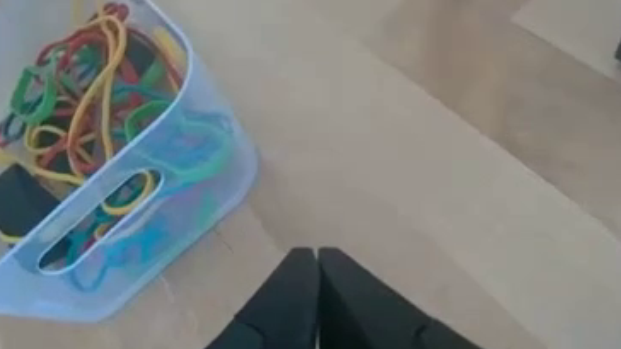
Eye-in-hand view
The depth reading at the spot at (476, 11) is 26.1 centimetres.
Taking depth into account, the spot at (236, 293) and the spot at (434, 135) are 10.8 centimetres apart.
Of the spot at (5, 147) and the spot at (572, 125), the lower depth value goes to the spot at (572, 125).
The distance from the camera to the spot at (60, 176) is 26.3 centimetres.
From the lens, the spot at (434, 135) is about 24.1 centimetres away.
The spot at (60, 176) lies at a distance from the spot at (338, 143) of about 13.7 centimetres.
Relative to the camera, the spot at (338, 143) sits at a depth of 25.4 centimetres.
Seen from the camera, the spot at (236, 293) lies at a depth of 23.7 centimetres.
